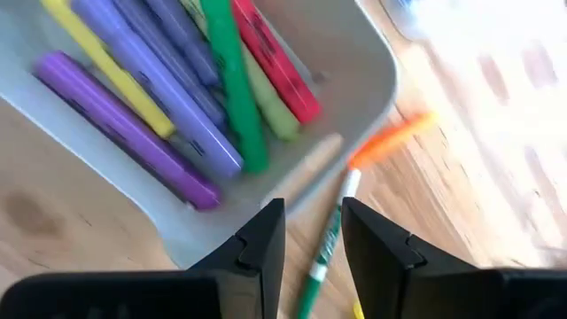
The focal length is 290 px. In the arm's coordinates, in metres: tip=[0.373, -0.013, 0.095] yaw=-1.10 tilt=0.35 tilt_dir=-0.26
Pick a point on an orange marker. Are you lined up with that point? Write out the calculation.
Orange marker: at (389, 140)
Spot straight below the gripper: (285, 183)
Error right in the image ≈ 0.095 m
Error up in the image ≈ 0.022 m
Image right, in the arm's axes = (cos(yaw), sin(yaw)) = (cos(-1.10), sin(-1.10)) = (0.454, -0.891)
Image up, in the arm's axes = (-sin(yaw), cos(yaw)) = (0.891, 0.454)
Move = error right * image right + error up * image up = 0.095 * (0.454, -0.891) + 0.022 * (0.891, 0.454) = (0.063, -0.075) m
New position = tip + move = (0.373, -0.013) + (0.063, -0.075) = (0.436, -0.088) m
Length of the move = sqrt(0.063^2 + (-0.075)^2) = 0.098 m
Lined up (within 0.02 m)? 0.098 >= 0.02, so no
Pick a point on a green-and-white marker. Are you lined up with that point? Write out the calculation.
Green-and-white marker: at (321, 252)
Spot straight below the gripper: (285, 183)
Error right in the image ≈ 0.038 m
Error up in the image ≈ -0.066 m
Image right, in the arm's axes = (cos(yaw), sin(yaw)) = (cos(-1.10), sin(-1.10)) = (0.454, -0.891)
Image up, in the arm's axes = (-sin(yaw), cos(yaw)) = (0.891, 0.454)
Move = error right * image right + error up * image up = 0.038 * (0.454, -0.891) + (-0.066) * (0.891, 0.454) = (-0.042, -0.064) m
New position = tip + move = (0.373, -0.013) + (-0.042, -0.064) = (0.331, -0.077) m
Length of the move = sqrt((-0.042)^2 + (-0.064)^2) = 0.077 m
Lined up (within 0.02 m)? 0.077 >= 0.02, so no
